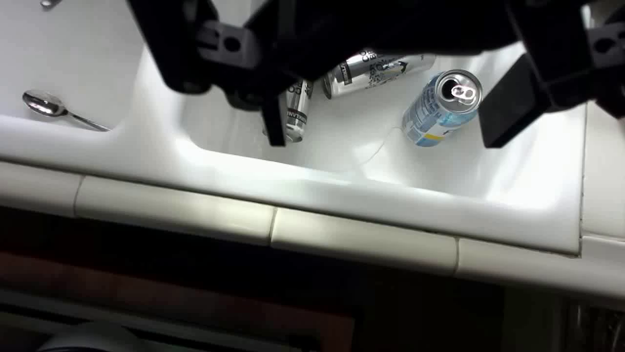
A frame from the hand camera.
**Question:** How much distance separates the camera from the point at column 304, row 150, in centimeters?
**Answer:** Close to 37.8 cm.

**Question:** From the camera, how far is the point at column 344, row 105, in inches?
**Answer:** The point at column 344, row 105 sits about 14.9 in away.

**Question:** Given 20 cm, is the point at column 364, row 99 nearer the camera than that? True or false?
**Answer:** False

